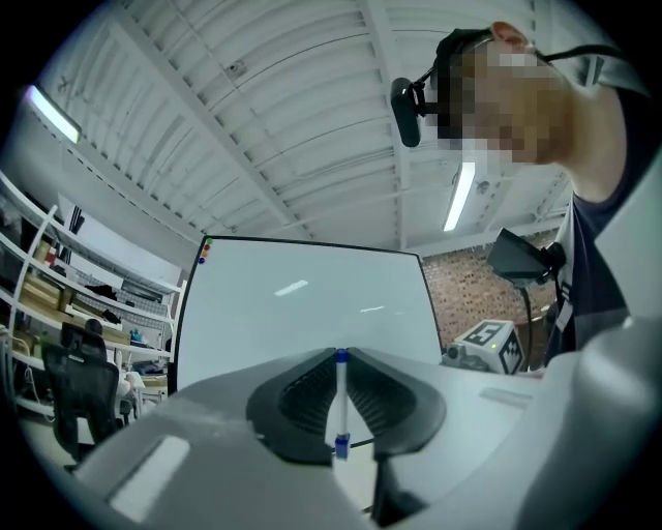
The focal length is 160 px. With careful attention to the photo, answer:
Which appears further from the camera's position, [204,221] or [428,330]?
[204,221]

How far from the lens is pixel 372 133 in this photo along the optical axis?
1138 millimetres

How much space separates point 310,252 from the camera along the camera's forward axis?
2.341 ft

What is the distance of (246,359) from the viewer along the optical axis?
0.460 m

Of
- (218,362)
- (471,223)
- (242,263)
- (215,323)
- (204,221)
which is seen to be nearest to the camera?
(218,362)

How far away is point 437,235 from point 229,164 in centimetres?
312.5

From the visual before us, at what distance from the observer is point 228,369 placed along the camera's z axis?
0.428 meters

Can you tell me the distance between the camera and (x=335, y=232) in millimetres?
2424

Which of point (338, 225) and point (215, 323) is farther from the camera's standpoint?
point (338, 225)

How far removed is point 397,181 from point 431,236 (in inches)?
56.64

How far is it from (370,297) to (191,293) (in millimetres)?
762

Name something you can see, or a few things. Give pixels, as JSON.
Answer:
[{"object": "marker", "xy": [338, 399]}]

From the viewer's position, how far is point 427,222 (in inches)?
87.55

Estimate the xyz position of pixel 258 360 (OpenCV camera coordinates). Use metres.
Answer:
(-0.268, 0.323, 0.470)

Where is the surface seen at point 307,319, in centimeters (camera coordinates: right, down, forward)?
(-10.2, 19.4, 57.9)

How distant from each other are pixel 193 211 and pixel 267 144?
4.867 ft

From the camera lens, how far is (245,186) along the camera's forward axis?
153.6 cm

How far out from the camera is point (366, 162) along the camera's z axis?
1.408 m
